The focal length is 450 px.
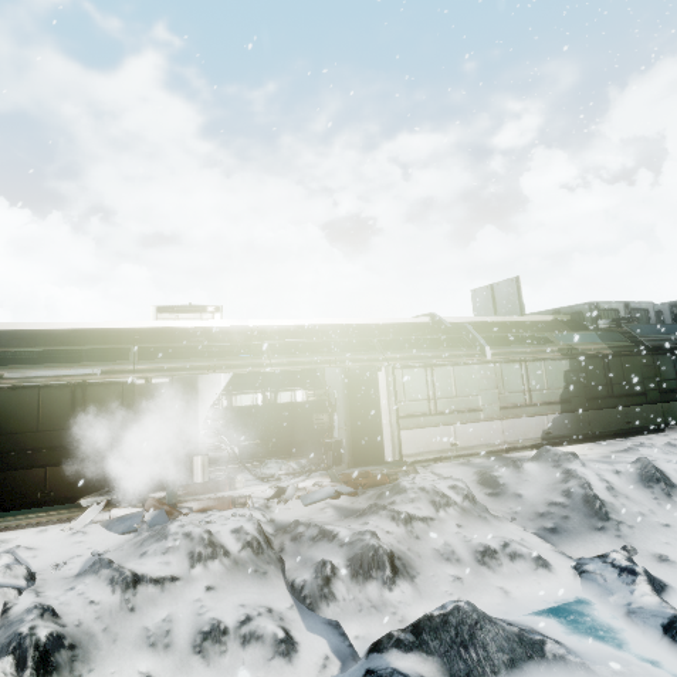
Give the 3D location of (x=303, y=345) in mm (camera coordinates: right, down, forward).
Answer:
(-1505, 286, 18385)

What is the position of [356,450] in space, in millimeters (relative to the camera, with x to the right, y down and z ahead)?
(449, 3112, 13066)

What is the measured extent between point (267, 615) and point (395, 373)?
8.07m

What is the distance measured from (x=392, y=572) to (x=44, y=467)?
25.5 ft

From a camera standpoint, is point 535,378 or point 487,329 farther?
point 487,329

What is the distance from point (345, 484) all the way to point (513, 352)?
8197 millimetres

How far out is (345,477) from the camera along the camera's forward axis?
11743 mm

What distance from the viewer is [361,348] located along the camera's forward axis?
2055 cm

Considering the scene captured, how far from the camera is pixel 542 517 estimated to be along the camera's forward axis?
10435 millimetres

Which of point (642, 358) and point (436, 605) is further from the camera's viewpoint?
point (642, 358)

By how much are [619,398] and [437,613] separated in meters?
13.6

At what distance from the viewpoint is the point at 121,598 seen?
6.32 meters

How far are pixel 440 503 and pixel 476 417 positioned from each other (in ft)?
17.6

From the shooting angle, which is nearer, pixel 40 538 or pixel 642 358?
pixel 40 538

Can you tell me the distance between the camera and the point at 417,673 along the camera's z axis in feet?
18.9

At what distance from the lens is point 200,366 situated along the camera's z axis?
38.9 ft

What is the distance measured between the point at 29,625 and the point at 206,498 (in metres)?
4.63

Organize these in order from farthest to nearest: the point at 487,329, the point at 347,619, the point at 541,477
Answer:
the point at 487,329, the point at 541,477, the point at 347,619

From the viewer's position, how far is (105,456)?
10.4 m

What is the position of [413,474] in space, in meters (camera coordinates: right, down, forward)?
(1.92, 3.57, 12.55)

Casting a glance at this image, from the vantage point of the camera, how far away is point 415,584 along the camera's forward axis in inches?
305

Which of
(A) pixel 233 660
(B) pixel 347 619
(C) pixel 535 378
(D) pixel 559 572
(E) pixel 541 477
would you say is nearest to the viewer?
(A) pixel 233 660

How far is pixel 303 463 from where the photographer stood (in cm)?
1299
